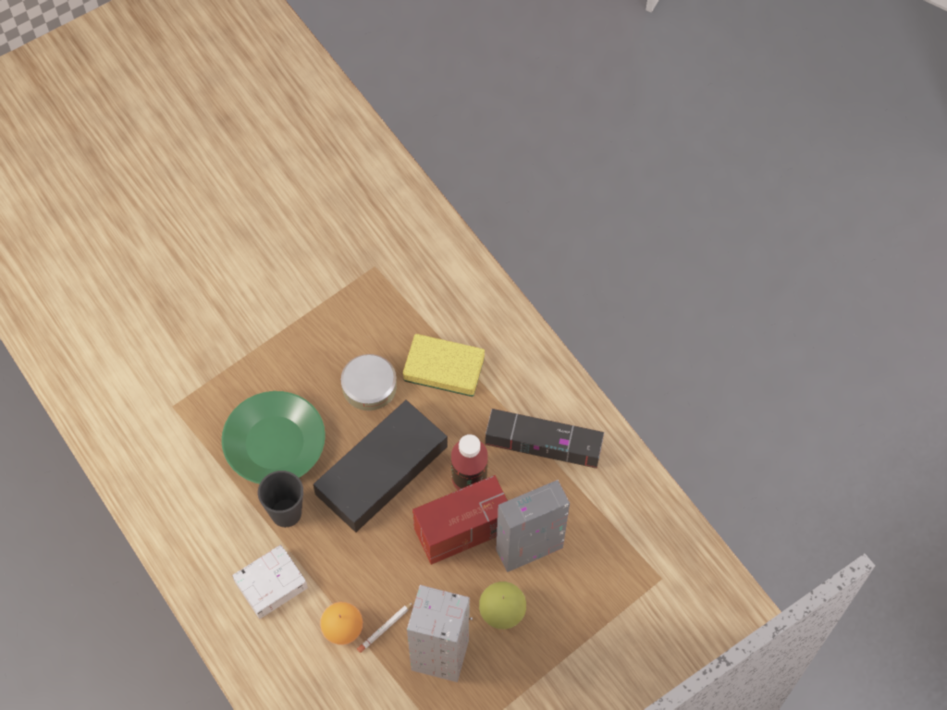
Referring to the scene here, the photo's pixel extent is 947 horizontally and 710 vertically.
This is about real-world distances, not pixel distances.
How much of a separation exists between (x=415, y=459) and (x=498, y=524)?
0.19 metres

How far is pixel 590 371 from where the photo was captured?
10.427ft

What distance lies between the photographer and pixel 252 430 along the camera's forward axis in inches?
96.30

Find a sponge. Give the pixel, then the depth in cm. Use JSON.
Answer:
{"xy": [444, 365], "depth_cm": 247.2}

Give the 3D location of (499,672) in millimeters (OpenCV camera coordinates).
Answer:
(38, 454, 2278)

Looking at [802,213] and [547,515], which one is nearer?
[547,515]

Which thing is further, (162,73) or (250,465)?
(162,73)

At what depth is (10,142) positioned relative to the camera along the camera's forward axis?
2.69 meters

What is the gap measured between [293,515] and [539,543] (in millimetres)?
362

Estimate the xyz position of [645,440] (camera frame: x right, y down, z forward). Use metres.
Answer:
(0.336, 0.167, 3.109)

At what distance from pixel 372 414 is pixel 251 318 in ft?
0.85

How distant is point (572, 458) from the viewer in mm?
2409

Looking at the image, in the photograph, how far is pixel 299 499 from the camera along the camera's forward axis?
2.31 m

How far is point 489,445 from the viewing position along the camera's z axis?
95.94 inches

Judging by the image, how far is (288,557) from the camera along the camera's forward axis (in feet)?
7.62

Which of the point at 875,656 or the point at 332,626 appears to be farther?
the point at 875,656

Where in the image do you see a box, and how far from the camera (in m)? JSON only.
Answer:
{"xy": [532, 525], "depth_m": 2.217}

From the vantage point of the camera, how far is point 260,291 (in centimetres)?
256.4

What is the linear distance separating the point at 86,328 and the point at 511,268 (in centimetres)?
103.4
